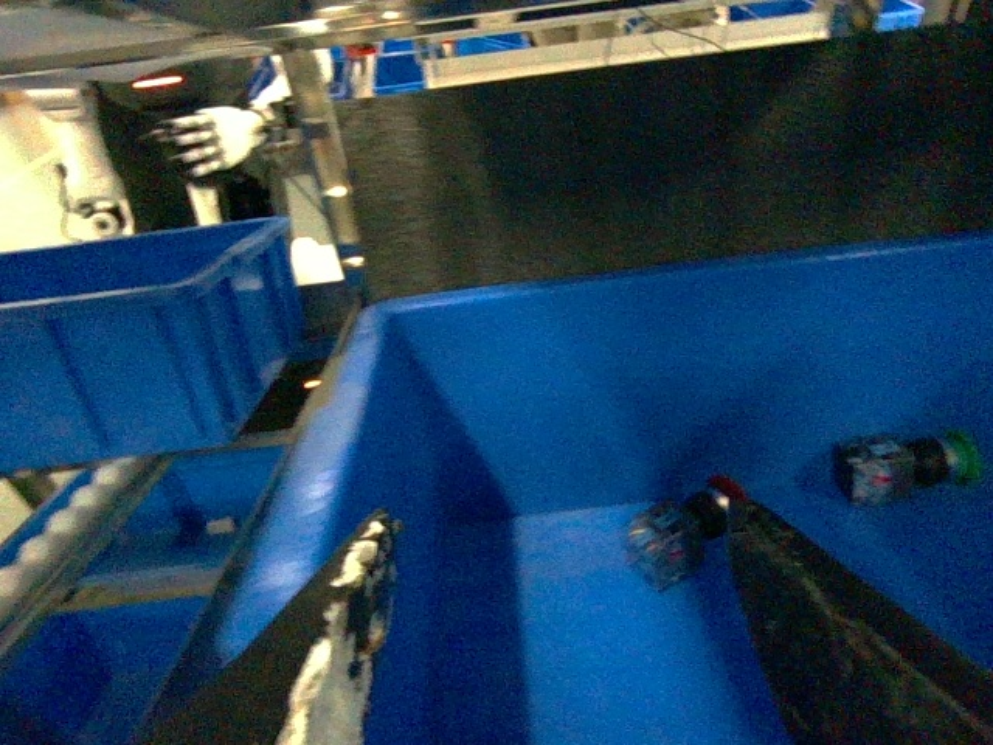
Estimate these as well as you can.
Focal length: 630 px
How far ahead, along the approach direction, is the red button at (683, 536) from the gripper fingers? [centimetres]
Around 19.2 cm to go.
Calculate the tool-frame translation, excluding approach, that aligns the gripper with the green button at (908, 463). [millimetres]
Shift 245 mm to the right and 174 mm down.
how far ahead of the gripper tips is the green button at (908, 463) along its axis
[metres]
I'd say 0.238 m.
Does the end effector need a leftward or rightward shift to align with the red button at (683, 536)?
Right, as far as I can tell.
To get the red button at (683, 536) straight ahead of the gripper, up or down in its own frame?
In the gripper's own frame, pointing straight at the red button at (683, 536) requires the gripper to move down.
